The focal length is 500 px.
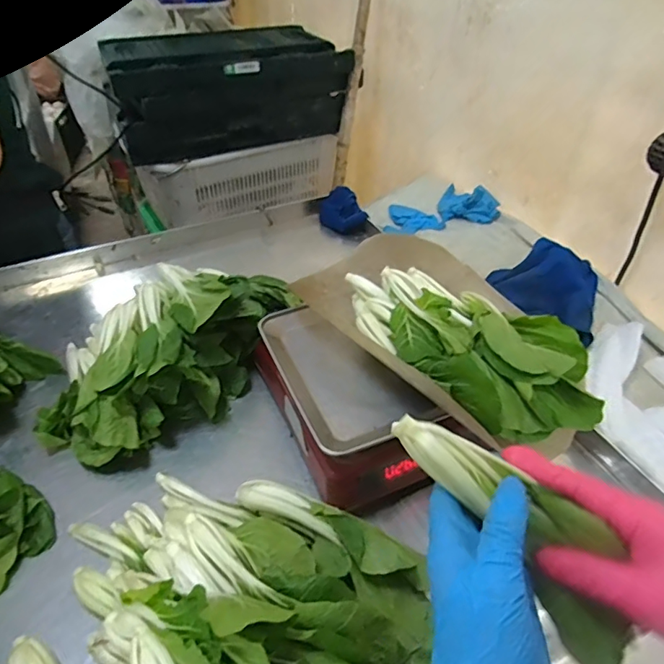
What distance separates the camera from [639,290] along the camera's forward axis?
83.0cm

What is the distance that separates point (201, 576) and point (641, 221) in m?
0.798

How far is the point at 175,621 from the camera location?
1.394 feet

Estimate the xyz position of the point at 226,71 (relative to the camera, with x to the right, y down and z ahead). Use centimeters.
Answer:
(-24.7, -60.8, 117.9)

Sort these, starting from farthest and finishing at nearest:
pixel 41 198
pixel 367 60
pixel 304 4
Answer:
pixel 304 4 > pixel 367 60 > pixel 41 198

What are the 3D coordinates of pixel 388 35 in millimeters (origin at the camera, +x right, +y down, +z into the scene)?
(143, -749, 1277)

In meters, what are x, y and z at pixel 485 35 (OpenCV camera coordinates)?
(0.304, -0.589, 1.001)

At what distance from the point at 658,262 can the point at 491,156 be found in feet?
1.392

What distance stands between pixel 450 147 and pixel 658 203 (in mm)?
538

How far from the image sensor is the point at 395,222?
1152 millimetres

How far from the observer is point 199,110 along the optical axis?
1.241 metres

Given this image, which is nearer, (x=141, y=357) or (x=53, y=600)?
(x=53, y=600)

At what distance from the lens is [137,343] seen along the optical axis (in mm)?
682

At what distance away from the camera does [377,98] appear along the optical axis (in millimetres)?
1405

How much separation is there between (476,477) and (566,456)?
1.428ft

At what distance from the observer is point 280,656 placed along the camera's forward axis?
0.413m

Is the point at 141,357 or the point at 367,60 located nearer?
the point at 141,357

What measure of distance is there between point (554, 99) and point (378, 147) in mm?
614

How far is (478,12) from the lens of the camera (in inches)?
39.33

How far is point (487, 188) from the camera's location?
109.2 centimetres

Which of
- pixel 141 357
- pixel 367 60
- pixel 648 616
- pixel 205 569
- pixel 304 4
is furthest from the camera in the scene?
pixel 304 4

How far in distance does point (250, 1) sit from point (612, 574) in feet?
8.094

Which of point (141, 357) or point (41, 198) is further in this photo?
point (41, 198)
